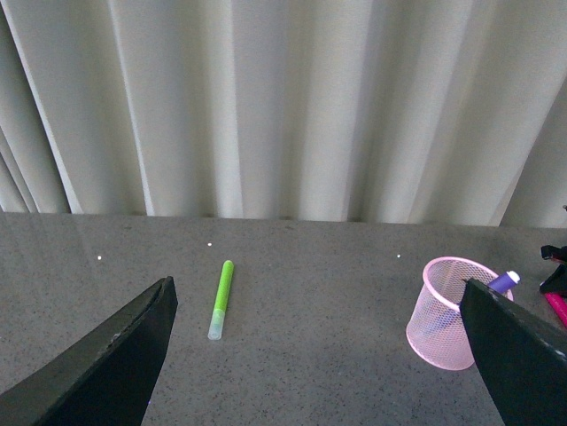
How much should the hand move up or down, in its own frame, to line up with the cup at 451,312? [cm] Format: JSON Positive means down.
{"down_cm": 19.2}
Give the along-axis distance from the fingertip plane to the cup at 451,312. [cm] Format: JSON
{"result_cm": 18.3}
Along the gripper's pointing direction, would the purple pen at 504,282 lie beyond a 10 centimeters advance? Format: JSON
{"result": true}
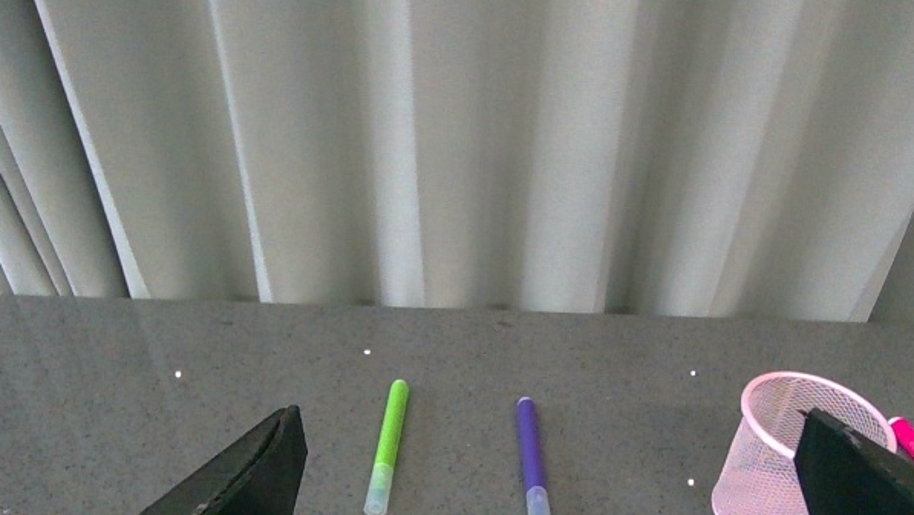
How much should the hand move up or down, in its own frame, to line up with the purple pen at 532,465? [cm] Format: JSON Use signs: + is down.
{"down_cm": 26.0}
Give the along-axis distance from the fingertip plane to the purple pen at 532,465. [cm] Format: JSON
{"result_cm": 25.6}
